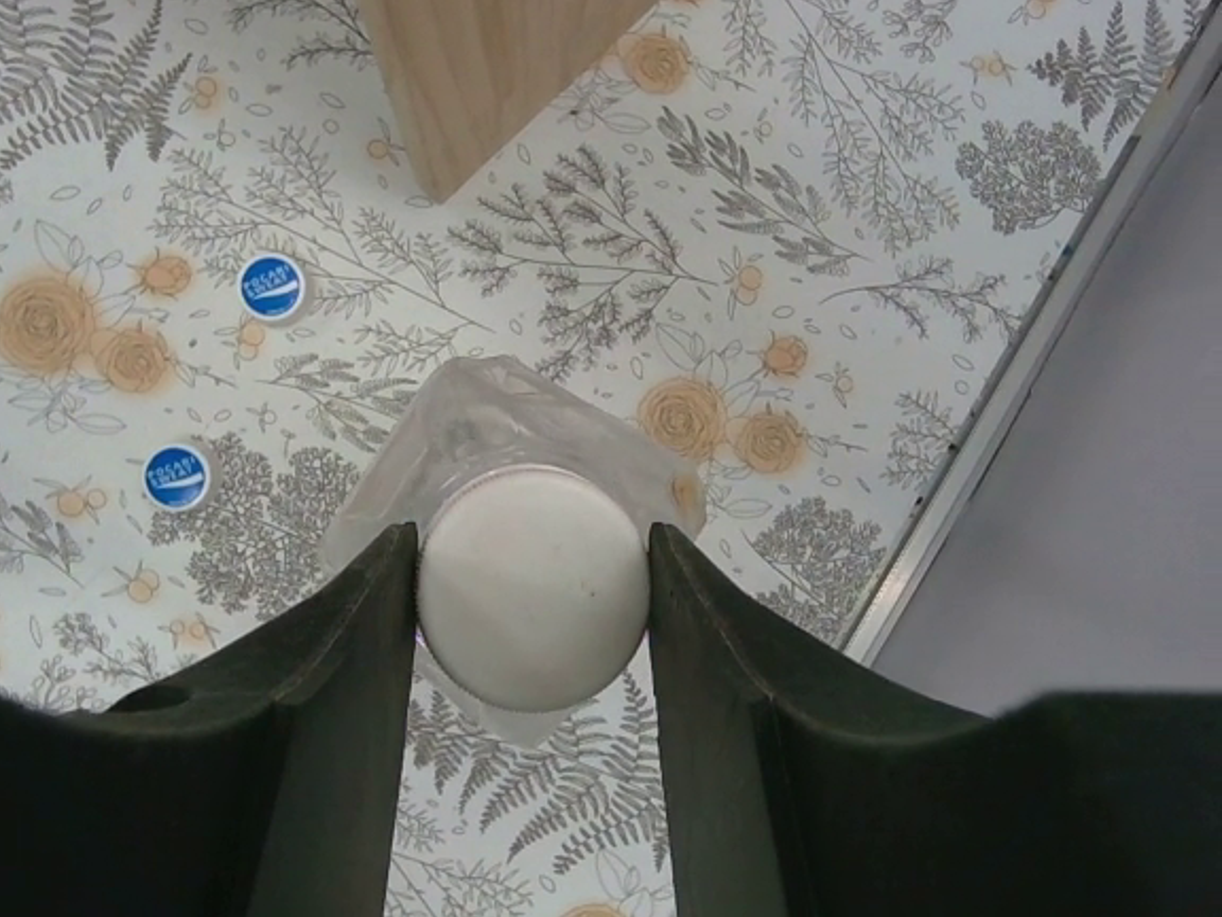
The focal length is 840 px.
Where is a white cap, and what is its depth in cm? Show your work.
Pixel: (531, 593)
Opposite edges: (533, 465), (533, 712)
Size in pixels = 712 - 465 = 247 px
Actual size ~ 4.1 cm
Depth = focal length * actual size / size in pixels = 840 * 4.1 / 247 = 13.9 cm
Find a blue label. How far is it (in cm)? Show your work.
Pixel: (272, 279)
Opposite edges: (240, 286), (302, 286)
Size in pixels = 302 - 240 = 62 px
Actual size ~ 2.5 cm
Depth = focal length * actual size / size in pixels = 840 * 2.5 / 62 = 33.9 cm
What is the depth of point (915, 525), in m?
0.38
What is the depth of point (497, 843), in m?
0.37
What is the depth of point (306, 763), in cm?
7.6
